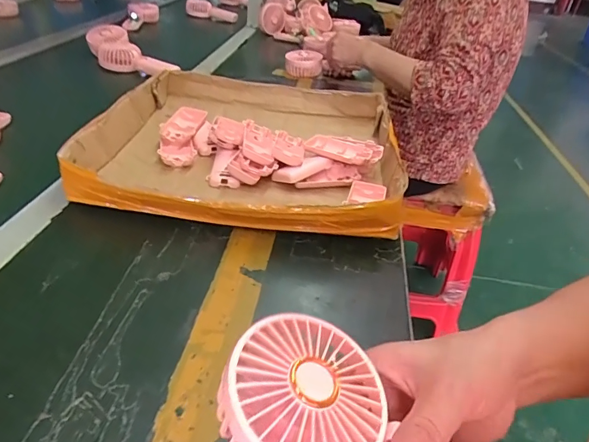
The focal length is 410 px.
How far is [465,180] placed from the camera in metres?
1.029

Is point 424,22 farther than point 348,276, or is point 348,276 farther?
point 424,22

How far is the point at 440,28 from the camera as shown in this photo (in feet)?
2.404

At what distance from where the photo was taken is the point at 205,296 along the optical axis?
1.292 ft

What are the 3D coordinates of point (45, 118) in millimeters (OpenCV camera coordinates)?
(-651, -268, 1081)

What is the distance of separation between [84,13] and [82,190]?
41.89 inches

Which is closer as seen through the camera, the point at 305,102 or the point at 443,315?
the point at 305,102

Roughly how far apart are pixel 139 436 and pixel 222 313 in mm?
121

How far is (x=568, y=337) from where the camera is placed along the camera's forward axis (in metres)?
0.288

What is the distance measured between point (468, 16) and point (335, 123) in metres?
0.270

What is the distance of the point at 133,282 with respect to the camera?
1.320 feet

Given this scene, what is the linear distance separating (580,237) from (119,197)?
210.2 cm

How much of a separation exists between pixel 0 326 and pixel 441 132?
2.671 ft

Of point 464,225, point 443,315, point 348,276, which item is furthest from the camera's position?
point 443,315

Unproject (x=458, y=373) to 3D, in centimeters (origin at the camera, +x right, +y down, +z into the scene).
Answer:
(9.0, 8.3, 22.6)

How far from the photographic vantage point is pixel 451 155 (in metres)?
0.904

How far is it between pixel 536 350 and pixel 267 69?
3.360ft

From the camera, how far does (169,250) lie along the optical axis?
1.447ft

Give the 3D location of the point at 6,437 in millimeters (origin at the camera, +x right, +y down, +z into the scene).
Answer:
(-194, 145, 278)

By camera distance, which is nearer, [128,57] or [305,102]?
[305,102]

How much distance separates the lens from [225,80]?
0.701 meters

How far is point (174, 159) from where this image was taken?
0.572 m

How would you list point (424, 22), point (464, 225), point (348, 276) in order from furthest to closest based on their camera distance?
point (464, 225) → point (424, 22) → point (348, 276)
